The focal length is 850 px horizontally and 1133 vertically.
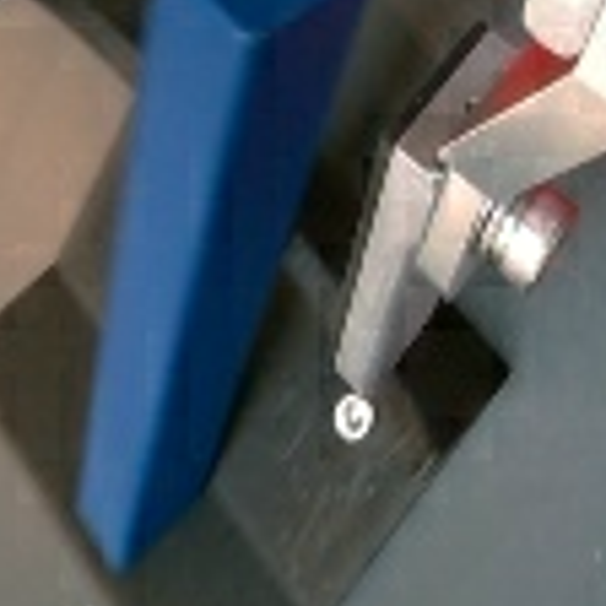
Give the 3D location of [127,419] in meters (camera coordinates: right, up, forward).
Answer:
(-0.040, -0.020, 0.192)

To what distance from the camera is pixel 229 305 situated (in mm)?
176

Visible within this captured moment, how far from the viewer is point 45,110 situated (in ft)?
0.900

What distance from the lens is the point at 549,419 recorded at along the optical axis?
0.225 metres

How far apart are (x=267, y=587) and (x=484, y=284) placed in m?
0.087

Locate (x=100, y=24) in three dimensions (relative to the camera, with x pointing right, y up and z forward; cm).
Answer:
(-4.7, 4.8, 19.0)

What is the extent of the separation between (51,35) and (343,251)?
0.132 metres

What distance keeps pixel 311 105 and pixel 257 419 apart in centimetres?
11.2

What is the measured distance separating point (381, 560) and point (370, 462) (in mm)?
24

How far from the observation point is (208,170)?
0.447 ft

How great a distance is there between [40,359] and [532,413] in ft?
0.463

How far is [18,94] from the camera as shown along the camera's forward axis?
0.911ft

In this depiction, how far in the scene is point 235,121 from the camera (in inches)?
5.11

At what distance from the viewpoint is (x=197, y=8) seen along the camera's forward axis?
0.403ft

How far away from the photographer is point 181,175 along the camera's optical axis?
14.2cm

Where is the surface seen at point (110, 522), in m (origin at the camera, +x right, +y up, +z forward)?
(-0.051, -0.044, 0.221)

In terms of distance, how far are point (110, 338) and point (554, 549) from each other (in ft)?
0.393

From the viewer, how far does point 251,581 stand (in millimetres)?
246
